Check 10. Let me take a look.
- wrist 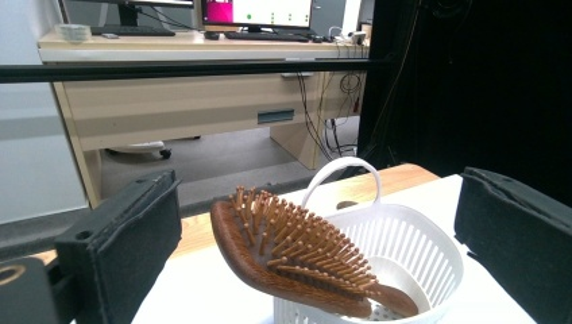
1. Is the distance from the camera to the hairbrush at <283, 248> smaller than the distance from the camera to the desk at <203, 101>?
Yep
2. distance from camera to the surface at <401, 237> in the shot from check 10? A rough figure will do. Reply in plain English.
From the lens, the surface at <401, 237> in the shot from check 10 is about 0.3m away.
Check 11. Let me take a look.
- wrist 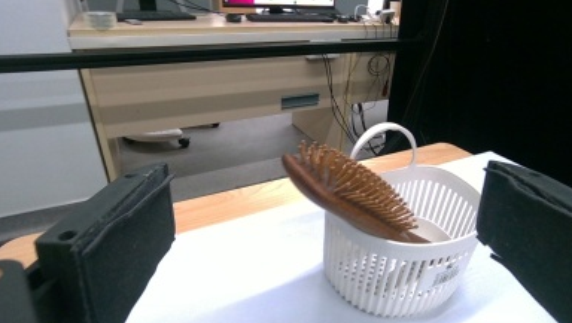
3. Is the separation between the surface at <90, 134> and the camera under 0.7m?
Nope
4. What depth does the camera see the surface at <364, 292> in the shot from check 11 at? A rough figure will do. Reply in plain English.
The surface at <364, 292> in the shot from check 11 appears at a camera distance of 0.3m.
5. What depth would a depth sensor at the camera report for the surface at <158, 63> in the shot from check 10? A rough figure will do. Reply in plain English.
The estimated depth of the surface at <158, 63> in the shot from check 10 from the camera is 0.9m.
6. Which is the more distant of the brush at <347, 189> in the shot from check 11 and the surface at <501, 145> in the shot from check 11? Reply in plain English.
Between the brush at <347, 189> in the shot from check 11 and the surface at <501, 145> in the shot from check 11, the more distant from the lens is the surface at <501, 145> in the shot from check 11.
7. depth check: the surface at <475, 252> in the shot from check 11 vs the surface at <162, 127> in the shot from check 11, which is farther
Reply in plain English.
Of the surface at <475, 252> in the shot from check 11 and the surface at <162, 127> in the shot from check 11, the more distant from the viewpoint is the surface at <162, 127> in the shot from check 11.
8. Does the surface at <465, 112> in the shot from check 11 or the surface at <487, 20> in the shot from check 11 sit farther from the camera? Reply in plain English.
For the surface at <465, 112> in the shot from check 11 versus the surface at <487, 20> in the shot from check 11, the deeper object is the surface at <465, 112> in the shot from check 11.
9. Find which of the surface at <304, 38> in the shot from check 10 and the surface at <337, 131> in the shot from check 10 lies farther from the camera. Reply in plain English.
Of the pair the surface at <304, 38> in the shot from check 10 and the surface at <337, 131> in the shot from check 10, the one farther out is the surface at <337, 131> in the shot from check 10.
